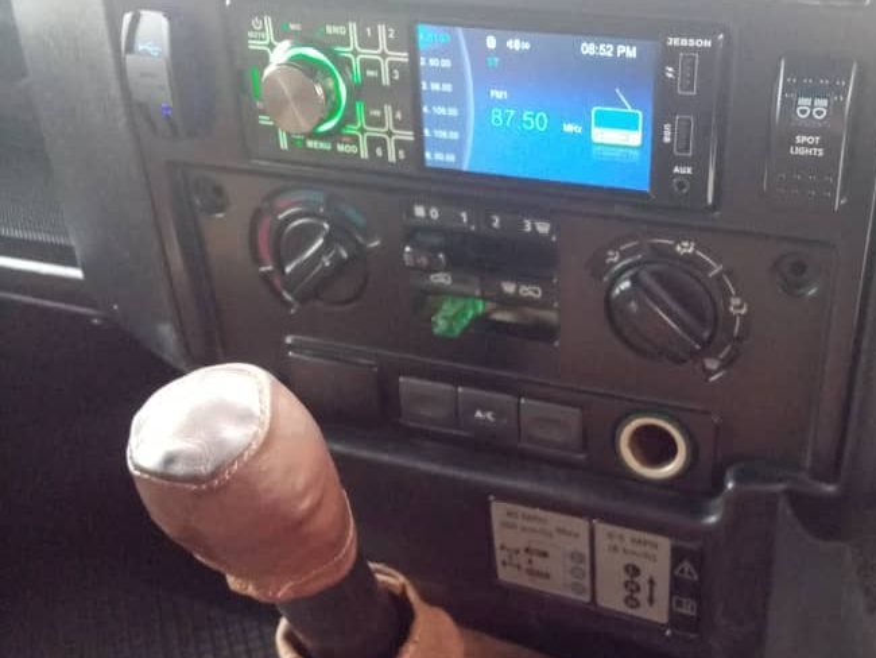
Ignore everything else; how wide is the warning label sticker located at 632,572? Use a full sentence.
The real-world width of the warning label sticker located at 632,572 is close to 3.4 centimetres.
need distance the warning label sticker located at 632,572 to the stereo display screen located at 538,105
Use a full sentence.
Measured in 3D, the distance from the warning label sticker located at 632,572 to the stereo display screen located at 538,105 is 20.1 centimetres.
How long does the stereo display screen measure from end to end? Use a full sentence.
The longest visible dimension of the stereo display screen is 8.2 centimetres.
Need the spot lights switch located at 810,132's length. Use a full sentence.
At its longest, the spot lights switch located at 810,132 measures roughly 5.0 centimetres.
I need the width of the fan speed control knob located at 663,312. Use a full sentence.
The fan speed control knob located at 663,312 has a width of 4.1 centimetres.
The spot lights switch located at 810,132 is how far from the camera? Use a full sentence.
The spot lights switch located at 810,132 lies at roughly 57.2 centimetres from the camera.
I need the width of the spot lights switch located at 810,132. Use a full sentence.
A grasp on the spot lights switch located at 810,132 requires a jaw opening of about 2.5 centimetres.
